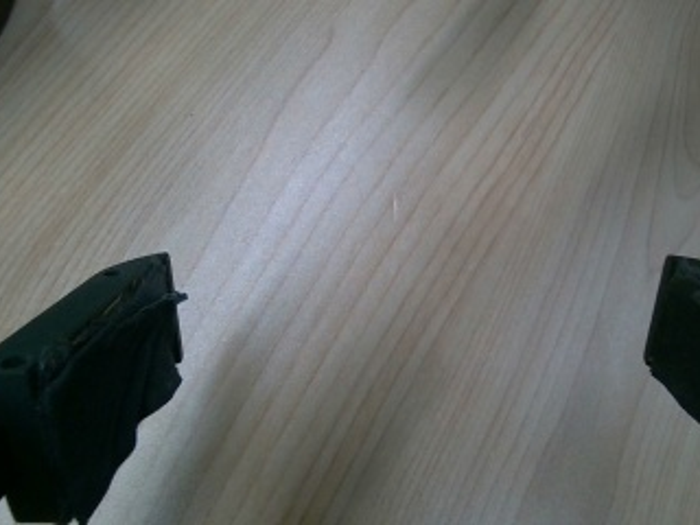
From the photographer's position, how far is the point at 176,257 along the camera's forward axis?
0.438ft

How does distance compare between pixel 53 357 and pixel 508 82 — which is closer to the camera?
pixel 53 357

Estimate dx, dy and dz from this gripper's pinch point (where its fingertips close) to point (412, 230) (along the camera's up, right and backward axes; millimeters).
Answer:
(11, 6, -31)

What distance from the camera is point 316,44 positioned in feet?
0.52

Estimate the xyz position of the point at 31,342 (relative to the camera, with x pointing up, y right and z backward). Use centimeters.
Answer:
(-1.0, -4.1, -6.1)

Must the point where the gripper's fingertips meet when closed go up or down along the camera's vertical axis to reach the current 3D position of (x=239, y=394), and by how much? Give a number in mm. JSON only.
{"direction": "down", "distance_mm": 33}

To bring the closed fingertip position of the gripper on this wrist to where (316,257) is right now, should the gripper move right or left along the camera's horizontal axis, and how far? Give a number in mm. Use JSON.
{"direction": "left", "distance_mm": 23}

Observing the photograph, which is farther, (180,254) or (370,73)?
(370,73)

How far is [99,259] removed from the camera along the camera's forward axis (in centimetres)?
13.1

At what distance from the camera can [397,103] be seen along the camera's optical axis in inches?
6.06

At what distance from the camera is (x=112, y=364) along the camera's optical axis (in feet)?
0.23

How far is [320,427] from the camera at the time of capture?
0.407ft

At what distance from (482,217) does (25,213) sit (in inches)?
5.17

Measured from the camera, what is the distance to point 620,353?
0.14 m

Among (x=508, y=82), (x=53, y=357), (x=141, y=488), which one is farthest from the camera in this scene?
(x=508, y=82)

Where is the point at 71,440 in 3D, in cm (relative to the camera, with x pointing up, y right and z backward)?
(-2.3, -3.6, -6.2)

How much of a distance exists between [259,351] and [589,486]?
0.10 m

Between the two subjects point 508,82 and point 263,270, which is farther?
point 508,82

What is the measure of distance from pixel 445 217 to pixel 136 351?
3.82 inches

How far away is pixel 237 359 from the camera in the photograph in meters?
0.13

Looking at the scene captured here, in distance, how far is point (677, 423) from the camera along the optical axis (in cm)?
13.3

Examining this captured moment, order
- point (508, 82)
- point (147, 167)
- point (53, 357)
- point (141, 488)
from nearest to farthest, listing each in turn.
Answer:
point (53, 357) → point (141, 488) → point (147, 167) → point (508, 82)

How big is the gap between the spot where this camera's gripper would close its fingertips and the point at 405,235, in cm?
3.2

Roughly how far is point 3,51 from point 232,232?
0.09 metres

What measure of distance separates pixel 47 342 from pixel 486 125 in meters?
0.14

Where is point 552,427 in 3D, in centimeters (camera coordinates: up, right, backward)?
(-4.6, 5.6, -12.9)

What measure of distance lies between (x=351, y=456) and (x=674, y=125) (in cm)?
15.5
